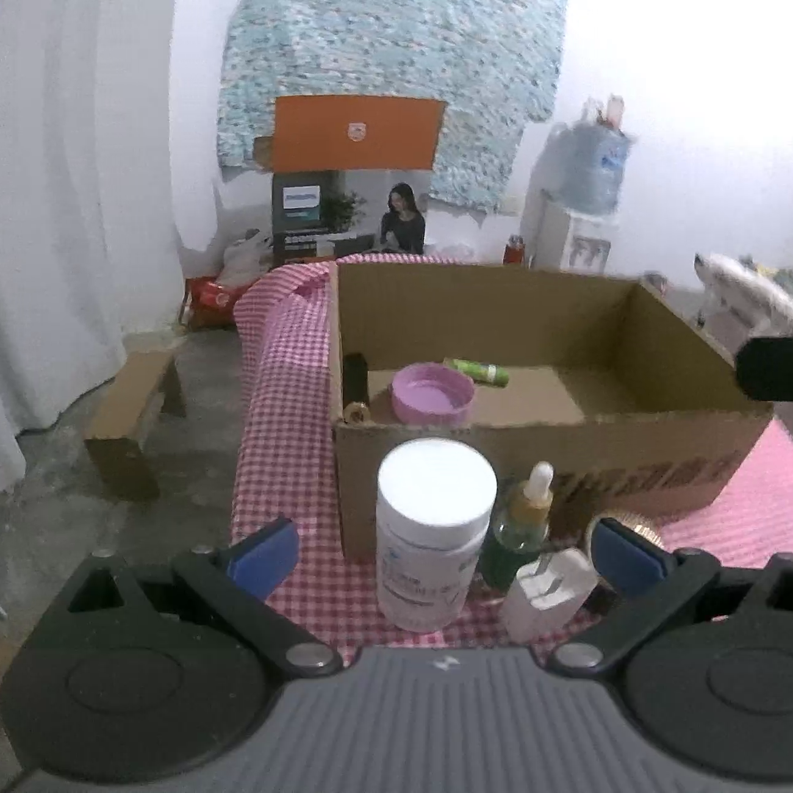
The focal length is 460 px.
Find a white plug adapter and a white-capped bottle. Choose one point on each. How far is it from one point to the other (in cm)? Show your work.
White plug adapter: pixel (548, 592), depth ≈ 21.6 cm
White-capped bottle: pixel (432, 537), depth ≈ 18.1 cm
Offset in the image plane ≈ 6.9 cm
Depth offset = 21.6 - 18.1 = 3.5 cm
Total distance = √(offset in the image plane² + depth offset²) = √(6.9² + 3.5²) = 7.7 cm
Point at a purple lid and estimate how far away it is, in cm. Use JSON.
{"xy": [434, 394], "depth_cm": 39.4}
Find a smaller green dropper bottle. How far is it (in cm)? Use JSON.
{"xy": [524, 525], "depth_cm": 22.9}
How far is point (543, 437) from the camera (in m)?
0.226
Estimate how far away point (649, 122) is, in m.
1.542
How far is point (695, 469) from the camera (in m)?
0.287
